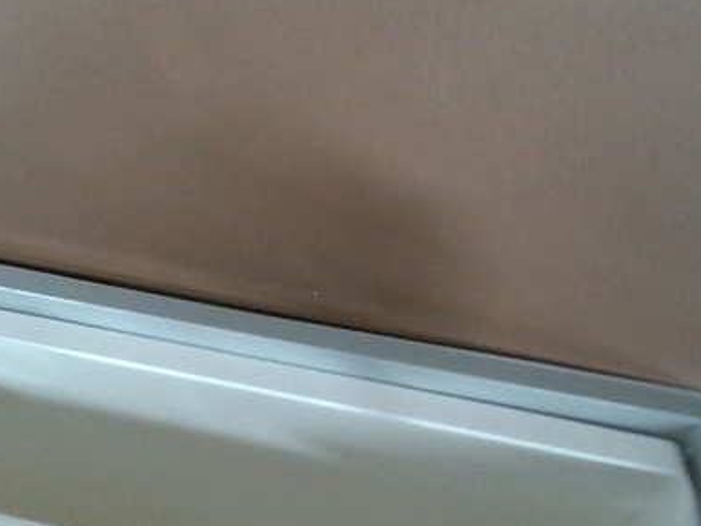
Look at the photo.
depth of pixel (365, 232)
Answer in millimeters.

192 millimetres

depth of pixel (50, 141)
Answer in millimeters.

190 millimetres

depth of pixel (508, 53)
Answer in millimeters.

160 millimetres

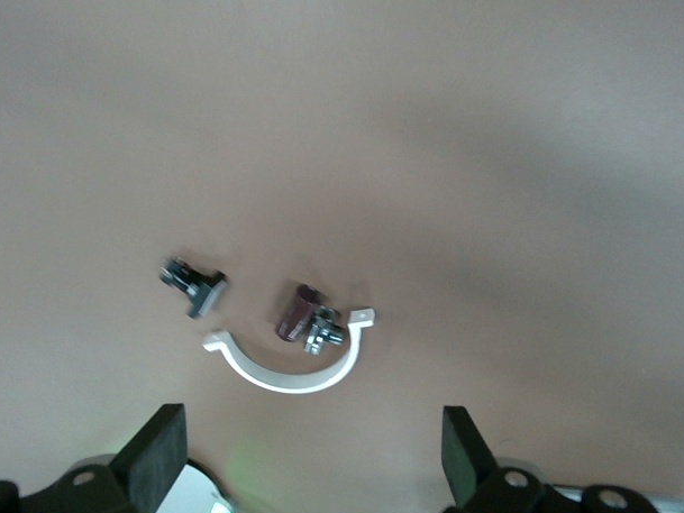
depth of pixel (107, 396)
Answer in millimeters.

565 millimetres

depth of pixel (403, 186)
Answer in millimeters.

412 millimetres

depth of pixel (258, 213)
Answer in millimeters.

435 millimetres

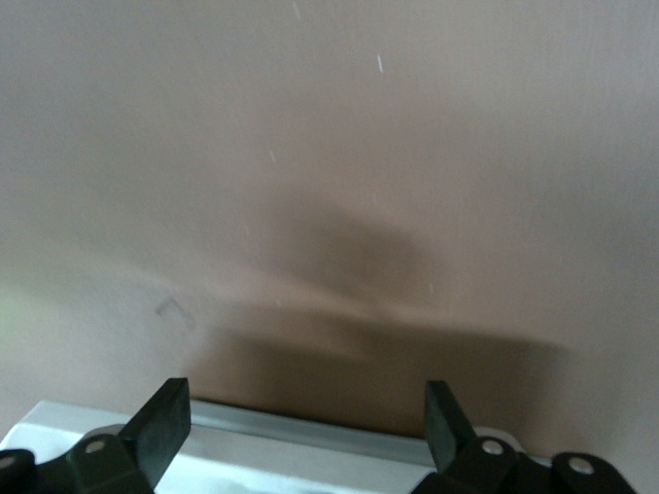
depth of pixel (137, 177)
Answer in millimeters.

192 millimetres

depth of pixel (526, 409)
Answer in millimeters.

218 millimetres

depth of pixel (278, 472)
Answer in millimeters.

216 millimetres

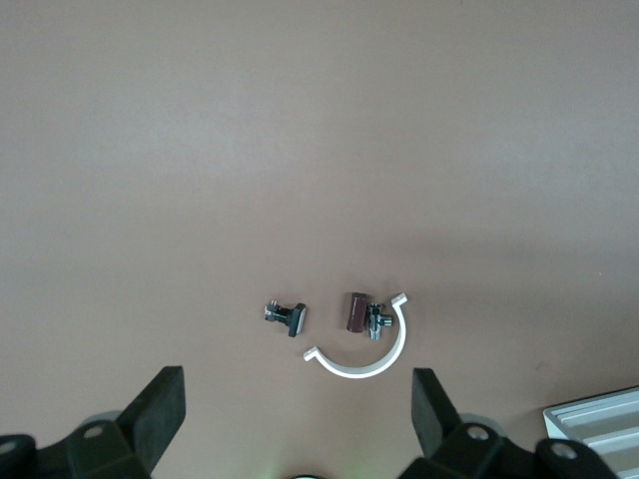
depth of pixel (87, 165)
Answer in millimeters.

619 millimetres

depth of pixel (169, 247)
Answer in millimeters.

638 millimetres

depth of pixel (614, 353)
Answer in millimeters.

656 millimetres

